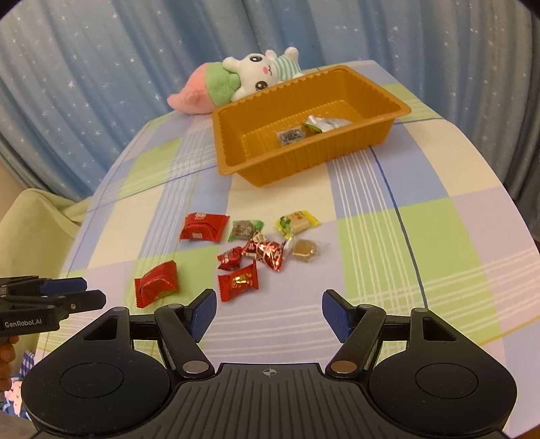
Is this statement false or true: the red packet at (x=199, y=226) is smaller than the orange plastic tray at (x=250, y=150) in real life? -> true
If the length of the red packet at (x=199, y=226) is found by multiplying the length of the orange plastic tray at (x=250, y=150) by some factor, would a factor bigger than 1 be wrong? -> yes
